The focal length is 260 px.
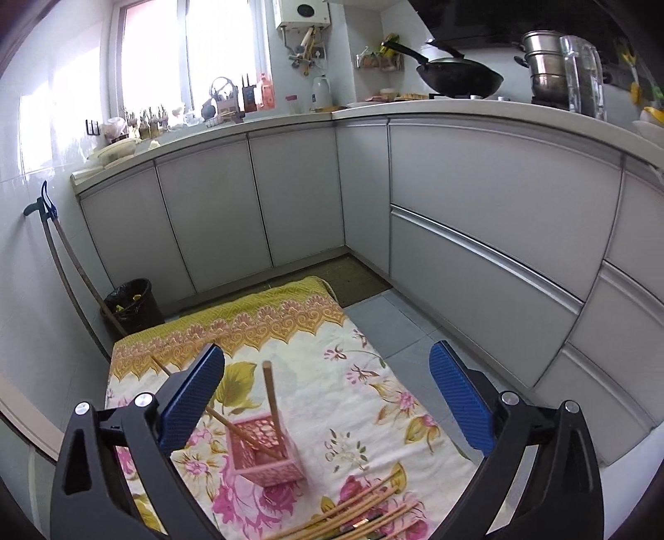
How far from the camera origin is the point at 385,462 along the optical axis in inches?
11.05

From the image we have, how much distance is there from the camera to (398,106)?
62.9 centimetres

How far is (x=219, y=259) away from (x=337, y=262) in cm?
61.0

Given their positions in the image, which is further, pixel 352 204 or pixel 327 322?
pixel 352 204

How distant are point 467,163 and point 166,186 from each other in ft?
3.417

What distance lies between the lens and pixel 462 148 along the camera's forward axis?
20.67 inches

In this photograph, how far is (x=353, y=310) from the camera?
3.416 ft

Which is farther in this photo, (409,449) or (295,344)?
(295,344)

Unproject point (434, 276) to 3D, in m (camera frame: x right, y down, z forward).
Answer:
(0.355, 0.004, 0.798)

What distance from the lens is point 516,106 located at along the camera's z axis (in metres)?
0.324

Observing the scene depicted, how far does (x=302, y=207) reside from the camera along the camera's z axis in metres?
1.152

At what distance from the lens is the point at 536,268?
441 millimetres

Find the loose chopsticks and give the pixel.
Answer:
(379, 498)

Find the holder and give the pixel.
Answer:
(266, 452)

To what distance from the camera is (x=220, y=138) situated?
2.770ft

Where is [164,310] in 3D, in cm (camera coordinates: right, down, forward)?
(-78.7, 16.9, 104.4)

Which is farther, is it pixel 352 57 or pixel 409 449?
pixel 352 57

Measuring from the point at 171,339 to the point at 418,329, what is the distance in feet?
2.676

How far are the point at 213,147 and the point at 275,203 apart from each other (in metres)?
0.374
